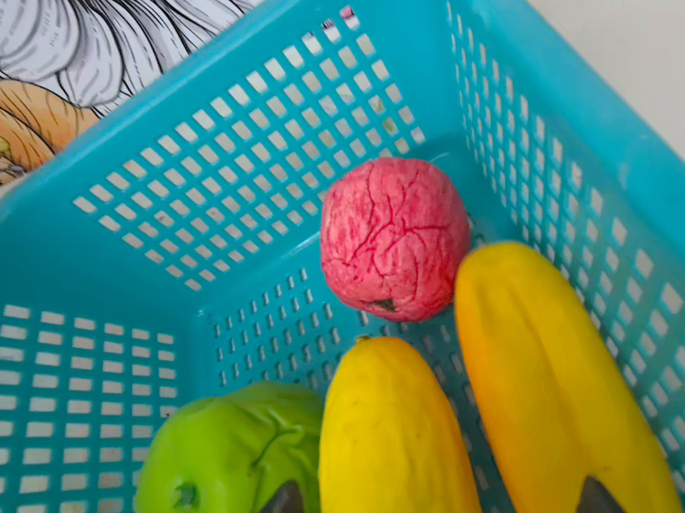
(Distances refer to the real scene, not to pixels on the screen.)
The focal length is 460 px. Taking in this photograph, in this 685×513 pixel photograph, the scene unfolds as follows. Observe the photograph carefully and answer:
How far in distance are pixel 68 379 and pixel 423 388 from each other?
0.589ft

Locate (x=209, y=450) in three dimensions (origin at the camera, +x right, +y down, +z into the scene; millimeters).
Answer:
(-43, 63, 175)

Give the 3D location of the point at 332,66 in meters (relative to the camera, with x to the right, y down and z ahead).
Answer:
(-0.003, -0.089, 0.232)

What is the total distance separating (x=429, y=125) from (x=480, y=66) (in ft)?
0.266

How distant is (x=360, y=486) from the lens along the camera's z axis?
0.486 feet

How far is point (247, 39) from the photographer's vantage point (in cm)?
22.3

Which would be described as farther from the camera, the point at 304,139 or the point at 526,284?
the point at 304,139

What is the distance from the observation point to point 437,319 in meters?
0.221

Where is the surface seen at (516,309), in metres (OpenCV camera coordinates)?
(0.060, 0.017, 0.149)

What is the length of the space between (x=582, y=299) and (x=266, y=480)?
12.7 centimetres

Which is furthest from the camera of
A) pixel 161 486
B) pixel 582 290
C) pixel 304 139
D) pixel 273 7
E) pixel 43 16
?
pixel 43 16

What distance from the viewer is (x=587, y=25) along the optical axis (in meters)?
0.246

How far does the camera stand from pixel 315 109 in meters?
0.245

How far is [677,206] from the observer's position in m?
0.087

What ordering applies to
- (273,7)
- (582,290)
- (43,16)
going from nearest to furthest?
(582,290)
(273,7)
(43,16)

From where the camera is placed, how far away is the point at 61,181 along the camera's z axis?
0.255 metres

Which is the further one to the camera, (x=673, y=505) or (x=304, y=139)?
(x=304, y=139)

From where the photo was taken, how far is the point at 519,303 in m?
0.150

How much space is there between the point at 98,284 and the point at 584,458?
257mm

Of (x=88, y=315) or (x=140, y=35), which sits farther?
(x=140, y=35)

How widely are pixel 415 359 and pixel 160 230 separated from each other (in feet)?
0.560

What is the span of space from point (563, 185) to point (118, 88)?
47.4 centimetres

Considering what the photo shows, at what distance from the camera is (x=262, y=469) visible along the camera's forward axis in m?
0.172
